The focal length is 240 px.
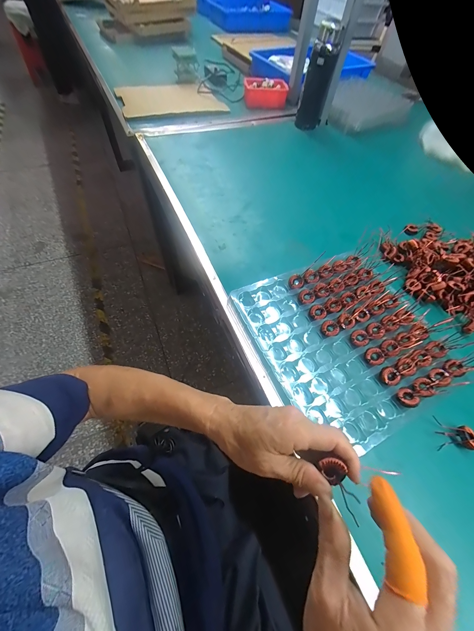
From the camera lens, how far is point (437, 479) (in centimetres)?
30.4

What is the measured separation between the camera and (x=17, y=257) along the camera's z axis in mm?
1241

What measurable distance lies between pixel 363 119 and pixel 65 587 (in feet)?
3.936

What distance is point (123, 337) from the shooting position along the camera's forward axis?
1110 mm

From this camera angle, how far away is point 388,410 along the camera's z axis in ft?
1.108

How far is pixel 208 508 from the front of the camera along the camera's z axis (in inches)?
13.49

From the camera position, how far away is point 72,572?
0.182 m

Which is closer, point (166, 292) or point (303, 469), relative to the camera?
point (303, 469)

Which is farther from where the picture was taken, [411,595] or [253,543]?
[253,543]

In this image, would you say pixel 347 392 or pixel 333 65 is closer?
pixel 347 392

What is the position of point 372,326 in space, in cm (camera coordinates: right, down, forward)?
(22.5, 1.8, 39.6)

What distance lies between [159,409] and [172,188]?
526mm

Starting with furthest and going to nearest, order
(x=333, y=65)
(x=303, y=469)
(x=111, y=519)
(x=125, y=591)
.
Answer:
(x=333, y=65) > (x=111, y=519) > (x=125, y=591) > (x=303, y=469)

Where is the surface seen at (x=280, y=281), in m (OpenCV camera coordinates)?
(0.078, -0.061, 0.431)

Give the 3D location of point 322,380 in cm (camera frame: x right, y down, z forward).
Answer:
(12.6, 9.7, 35.2)

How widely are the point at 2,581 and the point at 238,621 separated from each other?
0.933 ft

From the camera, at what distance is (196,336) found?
1.154m

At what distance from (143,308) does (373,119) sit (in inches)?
47.31

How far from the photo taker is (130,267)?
1.333 meters

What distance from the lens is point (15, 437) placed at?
20.7 centimetres

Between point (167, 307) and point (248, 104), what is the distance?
911mm

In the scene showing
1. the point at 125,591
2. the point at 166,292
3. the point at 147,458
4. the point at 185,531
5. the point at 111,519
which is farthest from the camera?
the point at 166,292

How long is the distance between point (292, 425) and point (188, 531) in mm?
238
